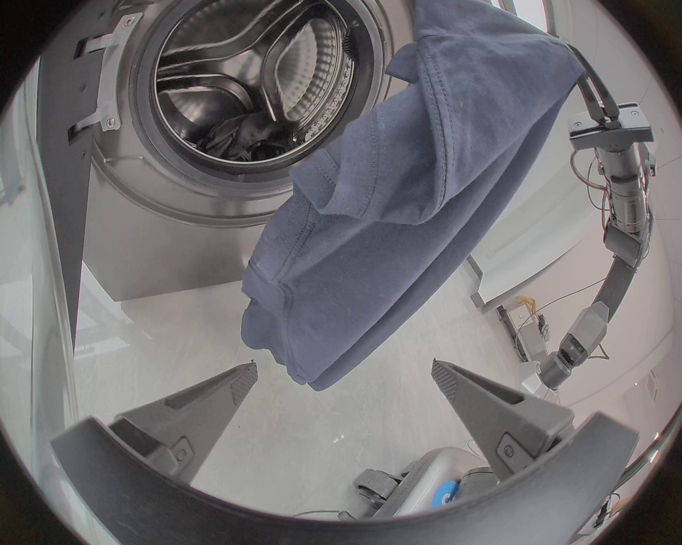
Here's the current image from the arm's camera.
**Question:** The spot at pixel (x=336, y=126) is how far from the camera (inches)?
**Answer:** 10.7

**Question:** Please tell me the depth of the spot at pixel (x=386, y=428) as seen from the camera. Give it in inches.
**Answer:** 18.3

**Question:** How far does the camera sit from the spot at pixel (x=436, y=416) (inches)?
**Answer:** 23.0

**Question:** Has the spot at pixel (x=505, y=338) got more than 200 inches of space between it and the camera? (yes/no)
**Answer:** No

**Question:** Range to the spot at pixel (x=497, y=346) (inches)?
**Answer:** 55.5

